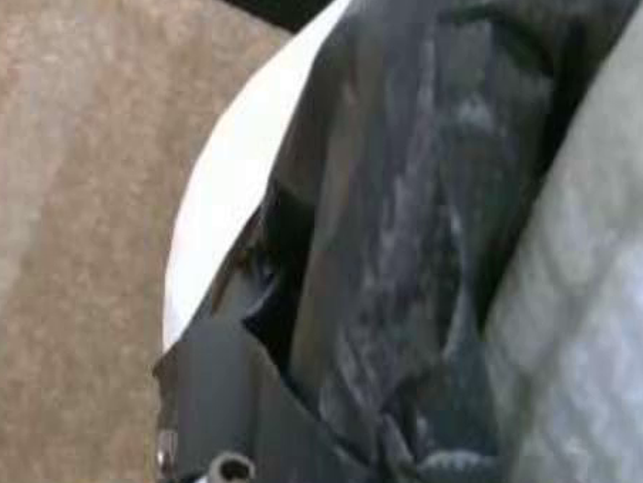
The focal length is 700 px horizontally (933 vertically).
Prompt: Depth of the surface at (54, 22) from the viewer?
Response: 18.5 in or so.

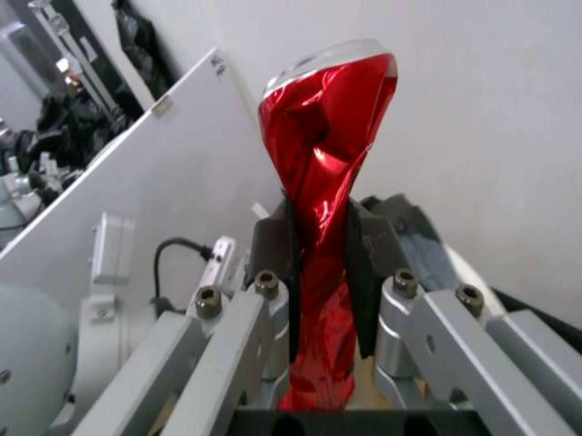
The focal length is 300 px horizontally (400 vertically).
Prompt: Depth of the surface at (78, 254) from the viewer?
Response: 23.5 in or so.

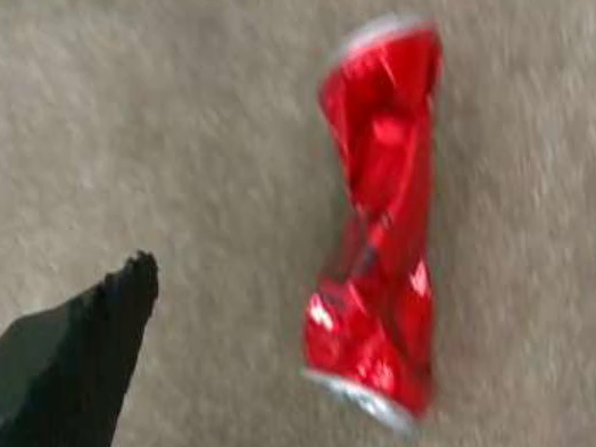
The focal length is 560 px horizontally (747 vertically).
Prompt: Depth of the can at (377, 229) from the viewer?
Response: 8.5 in or so.

